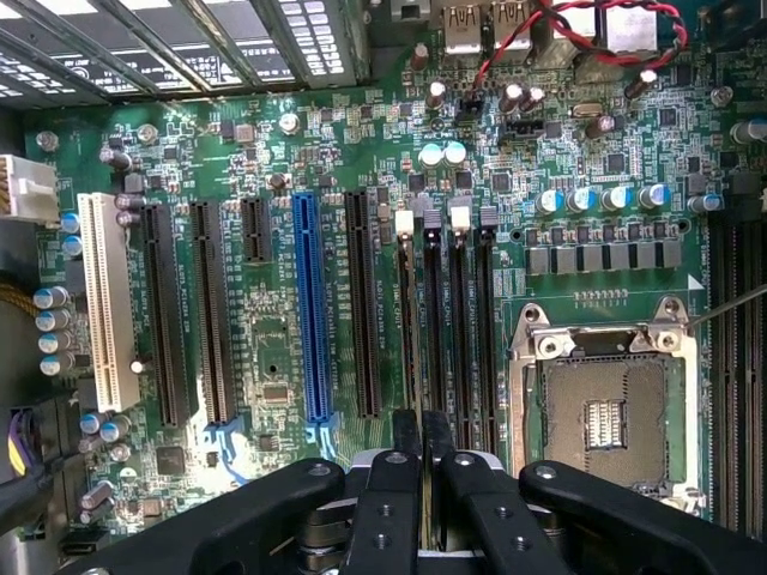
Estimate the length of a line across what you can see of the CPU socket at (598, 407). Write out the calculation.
Physical span ≈ 7.8 cm
Endpoints: (509, 411), (698, 403)
Span in pixels = √((698 − 509)² + (411 − 403)²) = 189 px
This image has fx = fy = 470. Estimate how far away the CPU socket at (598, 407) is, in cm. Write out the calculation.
Depth = focal length × physical span ÷ span in pixels = 470 × 7.8 ÷ 189 = 19.4 cm
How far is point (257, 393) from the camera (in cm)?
19.9
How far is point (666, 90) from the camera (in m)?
0.18
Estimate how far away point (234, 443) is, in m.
0.20
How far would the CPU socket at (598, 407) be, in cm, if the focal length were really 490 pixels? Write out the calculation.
Depth = focal length × physical span ÷ span in pixels = 490 × 7.8 ÷ 189 = 20.2 cm
